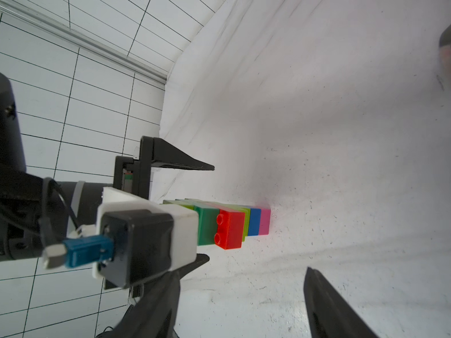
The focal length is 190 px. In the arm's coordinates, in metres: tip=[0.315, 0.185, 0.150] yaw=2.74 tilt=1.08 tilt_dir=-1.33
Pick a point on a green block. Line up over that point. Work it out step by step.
Green block: at (208, 212)
Spot straight below the gripper: (349, 263)
Offset right in the picture ≈ -0.076 m
Offset up in the picture ≈ 0.041 m
Picture right, in the arm's axes = (cos(yaw), sin(yaw)) = (cos(2.74), sin(2.74)) = (-0.920, 0.391)
Picture up, in the arm's axes = (-sin(yaw), cos(yaw)) = (-0.391, -0.920)
Move = offset right × picture right + offset up × picture up = -0.076 × (-0.920, 0.391) + 0.041 × (-0.391, -0.920) = (0.054, -0.067) m
Goal = tip + move = (0.315, 0.185) + (0.054, -0.067) = (0.369, 0.118) m
Distance to move = √(0.054² + (-0.067)²) = 0.086 m
Lined up to begin with (within 0.02 m)? 0.086 ≥ 0.02, so no
